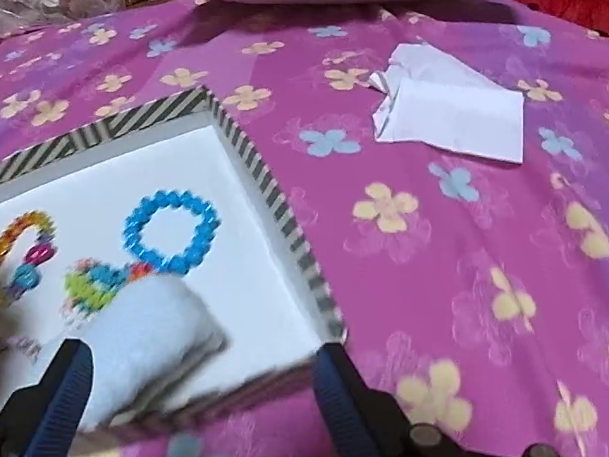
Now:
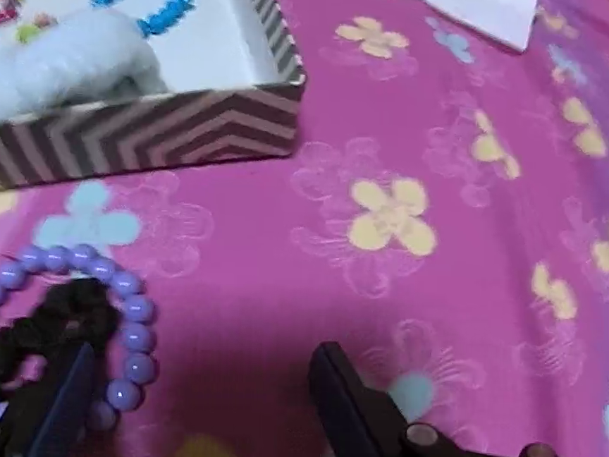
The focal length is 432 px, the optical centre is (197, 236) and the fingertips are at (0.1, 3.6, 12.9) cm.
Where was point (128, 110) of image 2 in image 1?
[210, 398]
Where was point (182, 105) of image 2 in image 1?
[254, 383]
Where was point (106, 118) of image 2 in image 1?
[193, 405]
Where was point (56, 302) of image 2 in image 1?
out of view
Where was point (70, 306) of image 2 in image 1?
out of view
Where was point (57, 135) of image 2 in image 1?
[152, 421]
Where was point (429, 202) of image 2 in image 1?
[461, 376]
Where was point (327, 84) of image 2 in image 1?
[357, 283]
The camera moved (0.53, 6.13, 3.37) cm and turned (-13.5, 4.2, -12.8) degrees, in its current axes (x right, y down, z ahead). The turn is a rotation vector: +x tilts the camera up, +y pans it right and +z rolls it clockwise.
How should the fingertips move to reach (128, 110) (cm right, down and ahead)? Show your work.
In image 1: (210, 398)
Lens distortion: too large to triangulate
Depth by eye ≈ 13.0 cm
Right of the camera ≈ -2.2 cm
Down from the camera ≈ -4.0 cm
Offset = (right, down, depth) - fingertips = (-2.2, -4.0, 13.0) - (0.1, 3.6, 12.9) = (-2.3, -7.6, 0.1) cm
Between the fingers? no
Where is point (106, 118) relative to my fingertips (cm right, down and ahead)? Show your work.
In image 1: (193, 405)
Lens distortion: too large to triangulate
Depth by eye ≈ 13.2 cm
Right of the camera ≈ -2.9 cm
Down from the camera ≈ -3.8 cm
Offset = (right, down, depth) - fingertips = (-2.9, -3.8, 13.2) - (0.1, 3.6, 12.9) = (-3.0, -7.4, 0.3) cm
Between the fingers? no
